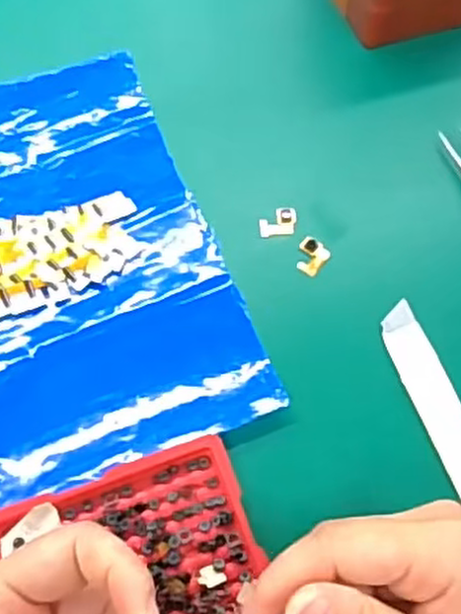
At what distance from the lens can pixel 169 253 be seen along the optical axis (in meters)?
0.356

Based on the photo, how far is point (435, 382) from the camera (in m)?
0.326

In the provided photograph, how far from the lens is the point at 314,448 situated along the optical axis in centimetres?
31.3

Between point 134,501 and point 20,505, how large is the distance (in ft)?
0.148

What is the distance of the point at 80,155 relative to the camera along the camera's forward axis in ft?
1.256

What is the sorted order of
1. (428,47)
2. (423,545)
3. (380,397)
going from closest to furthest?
1. (423,545)
2. (380,397)
3. (428,47)

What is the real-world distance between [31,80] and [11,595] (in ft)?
0.921

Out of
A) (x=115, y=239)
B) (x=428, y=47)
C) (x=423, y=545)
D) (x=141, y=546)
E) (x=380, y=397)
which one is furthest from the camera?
(x=428, y=47)

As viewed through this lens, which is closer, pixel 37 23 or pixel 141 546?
pixel 141 546

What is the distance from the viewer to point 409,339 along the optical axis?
1.098 feet

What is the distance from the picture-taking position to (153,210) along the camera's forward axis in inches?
14.44

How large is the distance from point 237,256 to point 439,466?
133mm

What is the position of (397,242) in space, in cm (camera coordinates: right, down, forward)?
(8.1, -3.1, 35.8)

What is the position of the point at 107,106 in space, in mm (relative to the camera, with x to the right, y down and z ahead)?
(-65, -107, 397)

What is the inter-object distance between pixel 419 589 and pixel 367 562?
0.017 meters

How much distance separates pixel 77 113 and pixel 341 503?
0.242 metres

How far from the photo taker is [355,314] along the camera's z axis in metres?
0.341

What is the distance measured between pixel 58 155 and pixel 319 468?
0.675ft

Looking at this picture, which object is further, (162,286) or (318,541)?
(162,286)

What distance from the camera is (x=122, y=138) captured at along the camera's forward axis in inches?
15.21

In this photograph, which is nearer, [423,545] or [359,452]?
[423,545]

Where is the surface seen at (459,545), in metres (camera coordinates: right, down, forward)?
(0.069, 0.072, 0.221)

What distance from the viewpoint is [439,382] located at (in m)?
0.326
